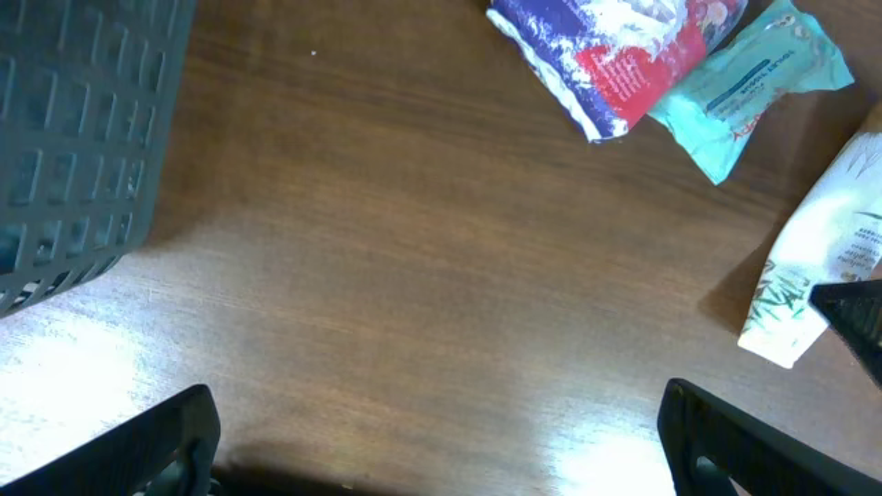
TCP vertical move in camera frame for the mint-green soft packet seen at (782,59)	Up
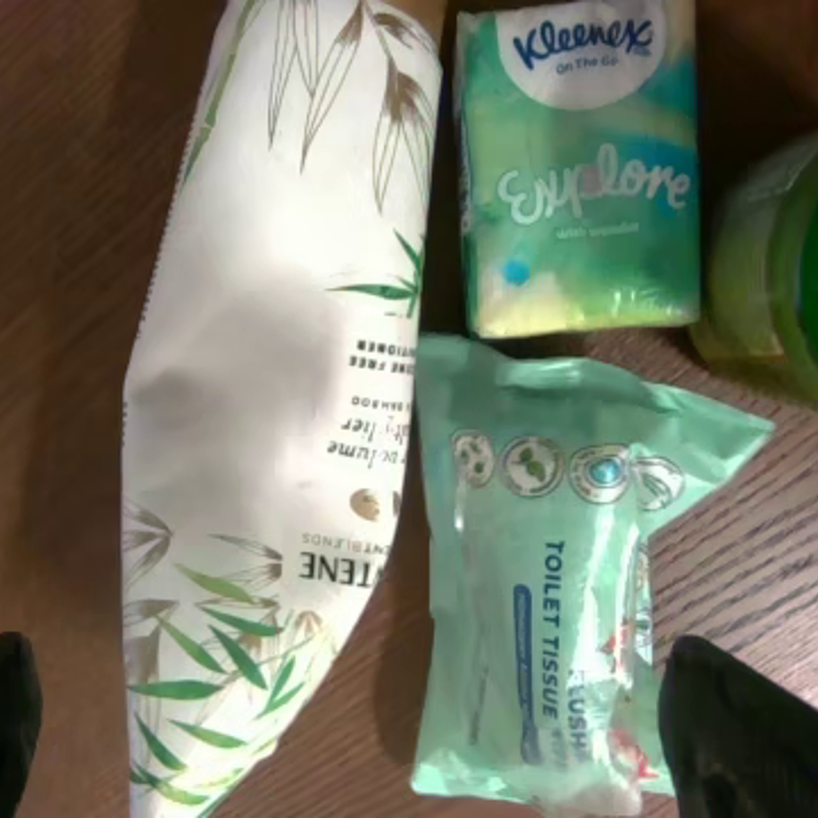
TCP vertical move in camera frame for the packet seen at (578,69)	Up
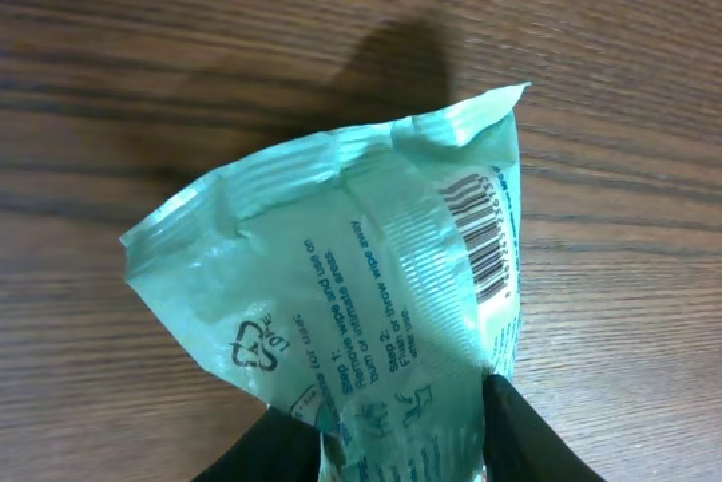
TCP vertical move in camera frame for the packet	Up
